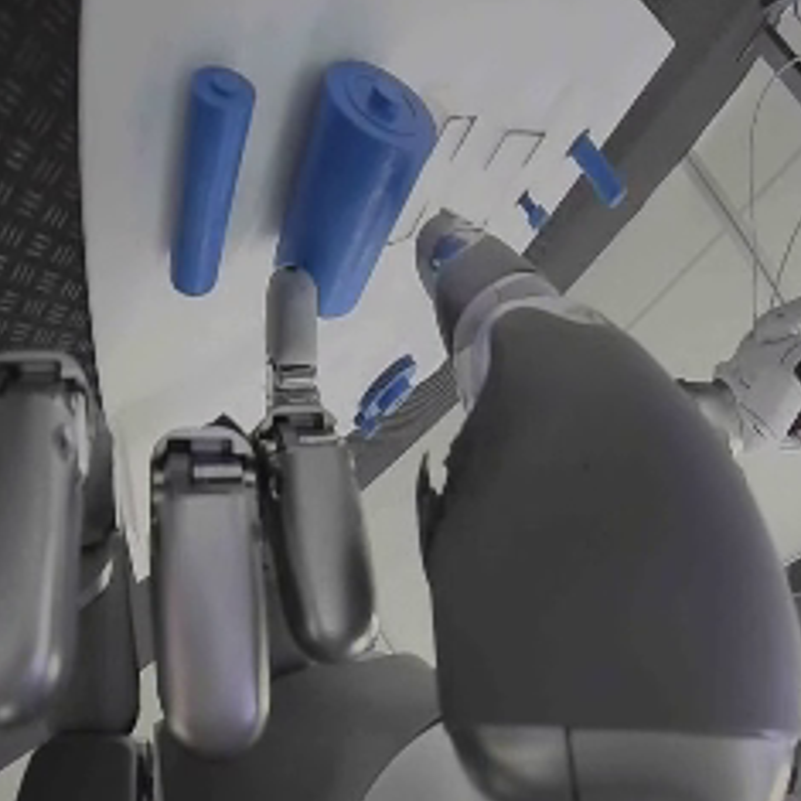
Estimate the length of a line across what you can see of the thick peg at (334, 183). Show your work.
Real span: about 3.0 cm
Opposite edges: (297, 164), (397, 215)
Span in pixels = sqrt((397 - 297)^2 + (215 - 164)^2) = 112 px
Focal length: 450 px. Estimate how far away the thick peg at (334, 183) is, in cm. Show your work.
Distance = focal length * real span / span in pixels = 450 * 3.0 / 112 = 12.1 cm
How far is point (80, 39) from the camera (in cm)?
6.6
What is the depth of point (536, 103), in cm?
20.8
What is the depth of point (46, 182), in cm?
8.1
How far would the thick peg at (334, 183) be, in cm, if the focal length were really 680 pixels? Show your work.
Distance = focal length * real span / span in pixels = 680 * 3.0 / 112 = 18.2 cm
